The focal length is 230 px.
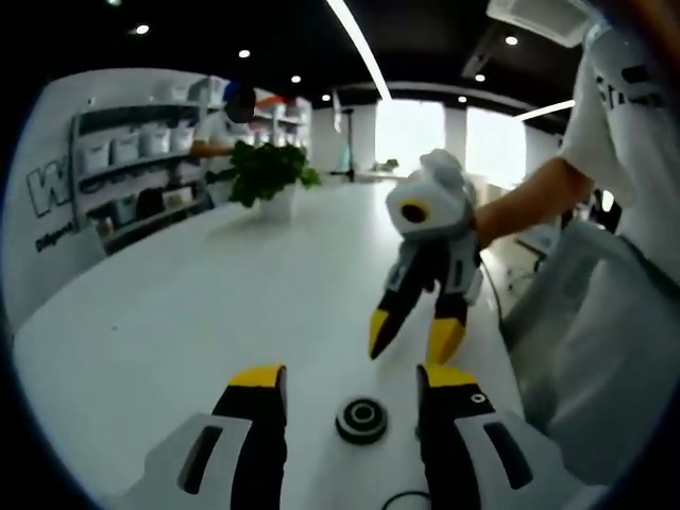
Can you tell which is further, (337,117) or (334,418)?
(337,117)

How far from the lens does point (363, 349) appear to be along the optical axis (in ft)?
0.812

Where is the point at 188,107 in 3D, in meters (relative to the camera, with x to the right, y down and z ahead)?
(-1.605, -1.550, 1.455)

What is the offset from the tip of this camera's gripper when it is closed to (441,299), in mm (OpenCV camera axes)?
(77, -26, 65)

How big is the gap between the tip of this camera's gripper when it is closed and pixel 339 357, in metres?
0.131

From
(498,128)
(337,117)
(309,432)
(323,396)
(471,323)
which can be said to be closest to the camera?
(309,432)

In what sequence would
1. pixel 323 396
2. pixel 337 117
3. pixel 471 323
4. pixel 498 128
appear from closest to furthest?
pixel 323 396
pixel 471 323
pixel 337 117
pixel 498 128

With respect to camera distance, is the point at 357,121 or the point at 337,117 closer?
the point at 337,117

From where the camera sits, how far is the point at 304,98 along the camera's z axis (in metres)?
3.996

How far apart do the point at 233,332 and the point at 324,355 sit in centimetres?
13.0

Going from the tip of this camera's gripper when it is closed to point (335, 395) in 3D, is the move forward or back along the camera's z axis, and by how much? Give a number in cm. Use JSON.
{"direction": "forward", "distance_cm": 7.4}

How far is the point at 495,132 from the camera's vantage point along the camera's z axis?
3.815 metres

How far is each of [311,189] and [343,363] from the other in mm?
1471

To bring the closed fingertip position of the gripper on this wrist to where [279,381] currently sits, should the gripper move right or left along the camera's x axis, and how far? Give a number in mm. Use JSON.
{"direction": "left", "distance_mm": 36}

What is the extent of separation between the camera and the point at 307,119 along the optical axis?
424.5 cm

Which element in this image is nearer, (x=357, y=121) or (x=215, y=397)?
(x=215, y=397)

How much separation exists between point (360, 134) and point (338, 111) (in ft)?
11.650

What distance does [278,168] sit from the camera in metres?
0.652

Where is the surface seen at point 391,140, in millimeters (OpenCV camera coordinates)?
(1030, -2826, 4710)

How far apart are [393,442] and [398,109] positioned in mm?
5755

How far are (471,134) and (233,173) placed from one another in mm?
5440

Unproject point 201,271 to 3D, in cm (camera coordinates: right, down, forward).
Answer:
(-32.0, 2.2, 42.1)

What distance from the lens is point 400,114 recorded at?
14.469 ft

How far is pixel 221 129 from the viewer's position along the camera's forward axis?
1019 mm

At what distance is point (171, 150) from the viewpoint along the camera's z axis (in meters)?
1.462

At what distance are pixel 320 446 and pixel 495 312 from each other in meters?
0.304

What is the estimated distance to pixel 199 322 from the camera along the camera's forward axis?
0.898 feet
